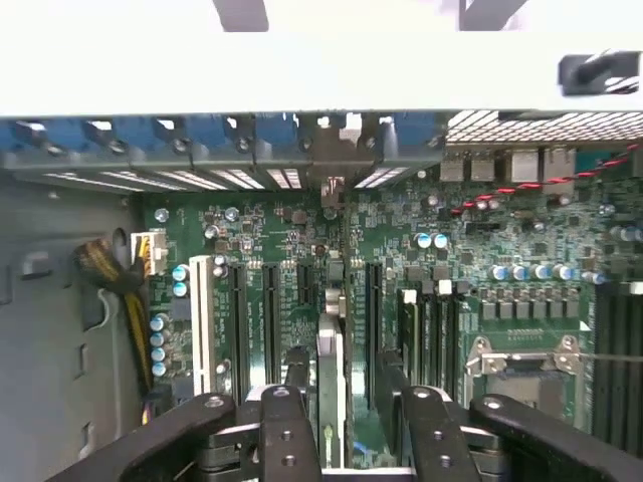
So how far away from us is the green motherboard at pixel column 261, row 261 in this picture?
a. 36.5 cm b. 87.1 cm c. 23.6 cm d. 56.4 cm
c
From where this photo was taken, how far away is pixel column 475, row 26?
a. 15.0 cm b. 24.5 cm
b
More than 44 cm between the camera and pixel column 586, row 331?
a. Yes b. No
b
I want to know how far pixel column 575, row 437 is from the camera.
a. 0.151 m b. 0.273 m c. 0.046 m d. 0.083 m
d
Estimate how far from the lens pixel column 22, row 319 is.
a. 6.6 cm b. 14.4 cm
b
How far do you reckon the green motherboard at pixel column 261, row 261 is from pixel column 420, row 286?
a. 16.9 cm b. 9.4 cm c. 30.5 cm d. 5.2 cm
b
